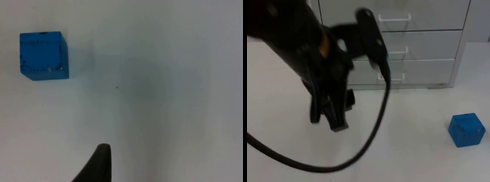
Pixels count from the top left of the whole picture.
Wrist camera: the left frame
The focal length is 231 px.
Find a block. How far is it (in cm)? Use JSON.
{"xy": [43, 55], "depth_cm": 28.4}
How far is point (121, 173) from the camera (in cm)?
31.7
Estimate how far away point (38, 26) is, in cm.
34.0
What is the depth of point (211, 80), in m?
0.34
